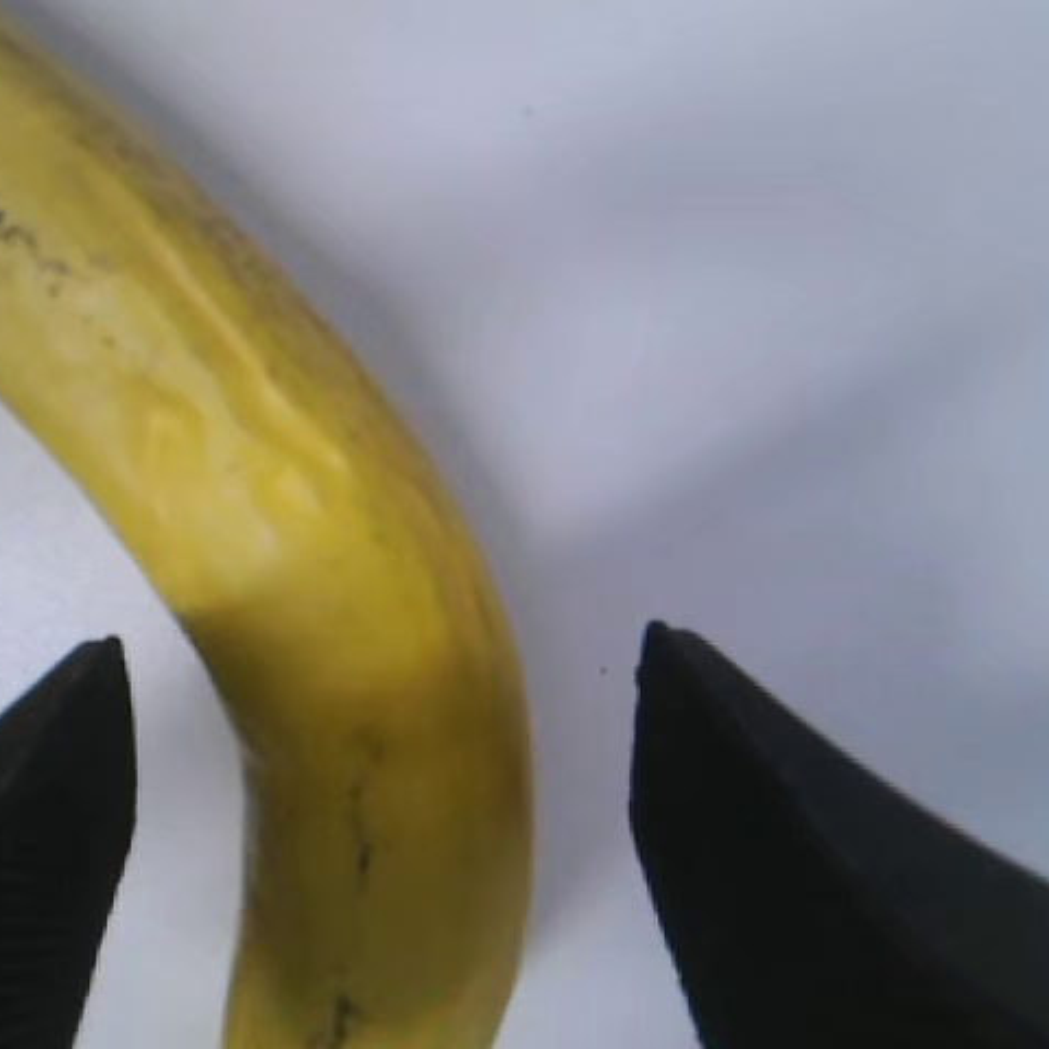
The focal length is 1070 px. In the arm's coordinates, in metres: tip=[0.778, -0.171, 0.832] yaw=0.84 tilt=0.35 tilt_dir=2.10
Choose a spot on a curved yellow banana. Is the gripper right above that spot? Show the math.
Curved yellow banana: at (280, 527)
Going straight down, the gripper lands at: (381, 709)
Gap right in the image ~ -0.011 m
Gap up in the image ~ 0.023 m
Image right, in the arm's axes = (cos(yaw), sin(yaw)) = (cos(0.84), sin(0.84)) = (0.667, 0.745)
Image up, in the arm's axes = (-sin(yaw), cos(yaw)) = (-0.745, 0.667)
Move = gap right * image right + gap up * image up = -0.011 * (0.667, 0.745) + 0.023 * (-0.745, 0.667) = (-0.024, 0.007) m
Target = tip + move = (0.778, -0.171) + (-0.024, 0.007) = (0.754, -0.164) m
Length of the move = sqrt((-0.024)**2 + 0.007**2) = 0.025 m
Lined up (within 0.02 m)? 0.025 >= 0.02, so no
